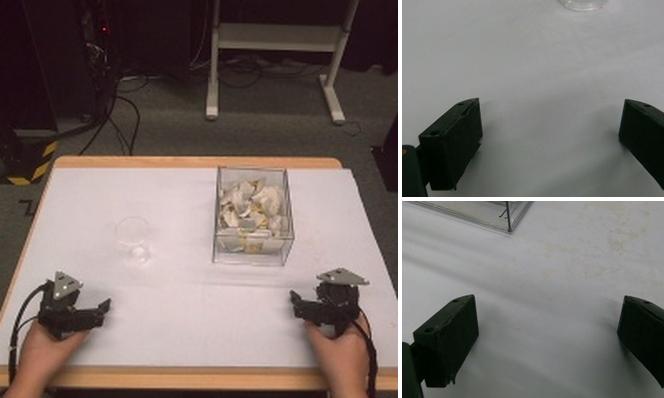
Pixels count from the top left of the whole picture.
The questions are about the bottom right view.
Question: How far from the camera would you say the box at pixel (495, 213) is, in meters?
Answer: About 0.147 m from the camera.

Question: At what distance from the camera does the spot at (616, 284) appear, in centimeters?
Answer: It's 11.7 cm away.

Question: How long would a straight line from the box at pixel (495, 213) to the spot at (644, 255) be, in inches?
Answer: approx 4.7 in

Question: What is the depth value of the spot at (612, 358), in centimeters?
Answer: Depth: 9.6 cm.

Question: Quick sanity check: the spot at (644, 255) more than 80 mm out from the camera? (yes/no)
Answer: yes

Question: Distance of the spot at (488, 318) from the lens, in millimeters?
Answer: The camera is 105 mm from the spot at (488, 318).

